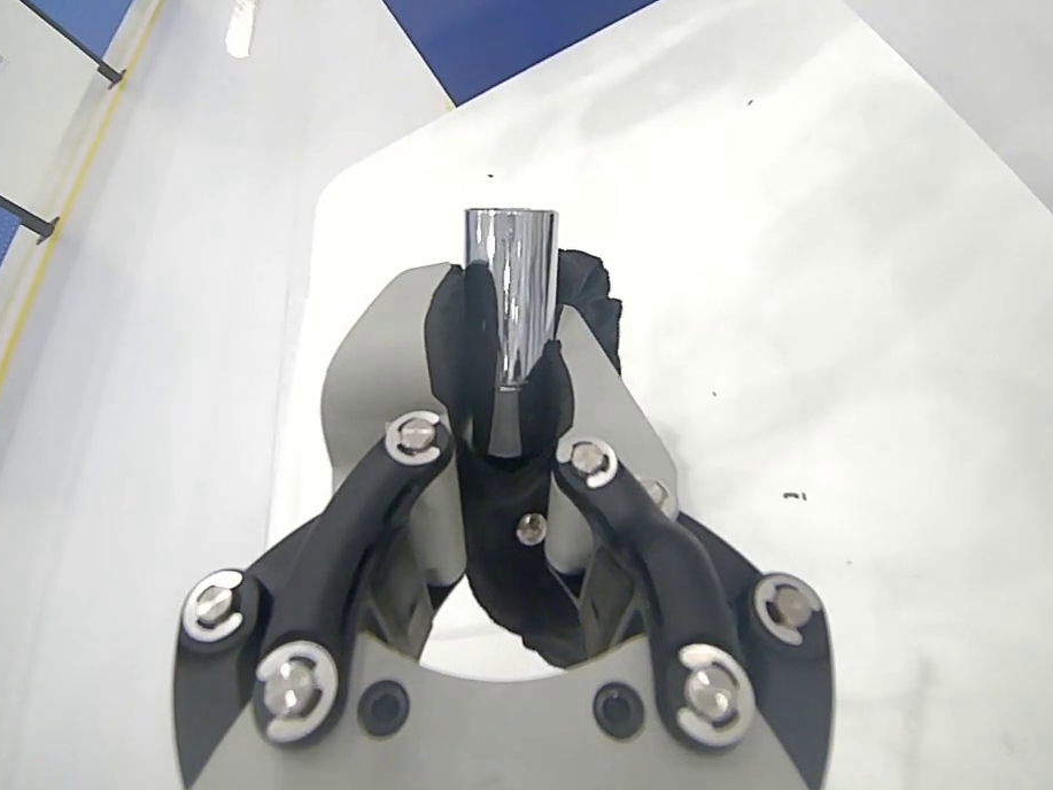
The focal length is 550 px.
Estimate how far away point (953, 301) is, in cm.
32.5
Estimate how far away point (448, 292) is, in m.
0.115
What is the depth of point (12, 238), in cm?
275.4
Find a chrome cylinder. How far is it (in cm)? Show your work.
Position in the image: (508, 242)
Edges: (511, 209), (511, 456)
Apparent size = 456 − 209 = 247 px
True size ≈ 4.9 cm
Depth = focal length × true size ÷ apparent size = 550 × 4.9 ÷ 247 = 10.9 cm
